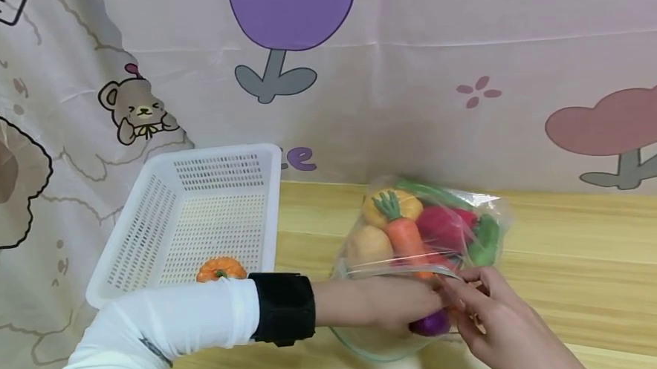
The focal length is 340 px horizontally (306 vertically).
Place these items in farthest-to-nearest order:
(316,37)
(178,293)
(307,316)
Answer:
(316,37), (307,316), (178,293)

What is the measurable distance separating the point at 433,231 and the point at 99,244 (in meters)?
0.50

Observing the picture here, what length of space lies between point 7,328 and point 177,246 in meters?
0.28

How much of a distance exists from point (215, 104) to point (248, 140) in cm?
10.2

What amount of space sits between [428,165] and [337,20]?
0.29m

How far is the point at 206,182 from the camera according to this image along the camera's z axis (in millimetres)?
658

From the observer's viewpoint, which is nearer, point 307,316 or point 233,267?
point 307,316

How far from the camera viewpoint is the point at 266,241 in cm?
46.6

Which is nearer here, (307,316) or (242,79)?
(307,316)

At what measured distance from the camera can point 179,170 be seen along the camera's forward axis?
2.123 ft

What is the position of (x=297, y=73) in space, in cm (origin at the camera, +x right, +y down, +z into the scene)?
(-4.5, -16.9, 48.7)

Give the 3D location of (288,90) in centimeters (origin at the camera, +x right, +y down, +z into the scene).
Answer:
(-6.0, -15.2, 51.4)

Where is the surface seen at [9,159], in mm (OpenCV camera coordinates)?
(-376, -36, 348)

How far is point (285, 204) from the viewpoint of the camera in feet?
2.17

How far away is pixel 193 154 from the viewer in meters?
0.64

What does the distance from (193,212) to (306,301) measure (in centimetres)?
42.9

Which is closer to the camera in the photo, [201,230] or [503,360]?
[503,360]

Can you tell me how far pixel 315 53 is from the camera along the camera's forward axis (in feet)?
1.49

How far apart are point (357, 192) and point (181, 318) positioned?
0.46 meters

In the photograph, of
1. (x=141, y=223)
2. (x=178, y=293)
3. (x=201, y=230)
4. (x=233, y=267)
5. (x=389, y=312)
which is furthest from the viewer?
(x=201, y=230)

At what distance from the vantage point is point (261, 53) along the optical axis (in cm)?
46.3

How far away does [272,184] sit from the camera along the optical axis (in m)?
0.55

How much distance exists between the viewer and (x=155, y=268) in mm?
539
